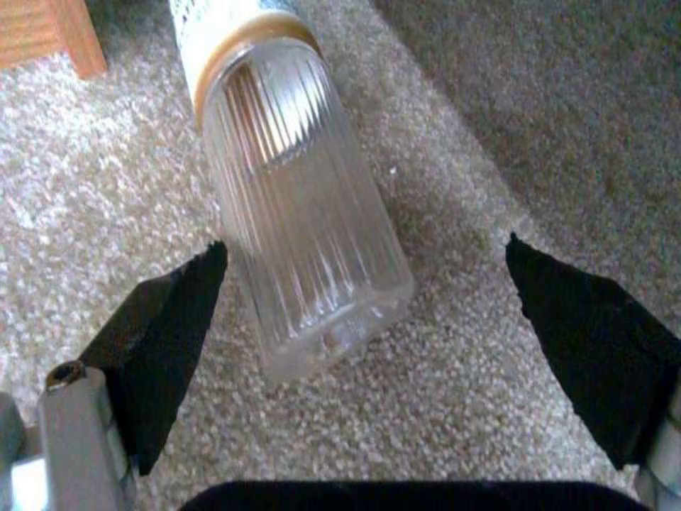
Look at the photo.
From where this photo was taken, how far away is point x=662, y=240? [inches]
7.7

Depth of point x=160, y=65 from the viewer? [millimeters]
164

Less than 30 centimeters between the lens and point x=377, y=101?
Yes

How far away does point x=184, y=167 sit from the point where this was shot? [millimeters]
149

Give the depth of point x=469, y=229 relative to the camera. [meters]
0.168

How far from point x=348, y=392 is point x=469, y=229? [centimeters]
8.5

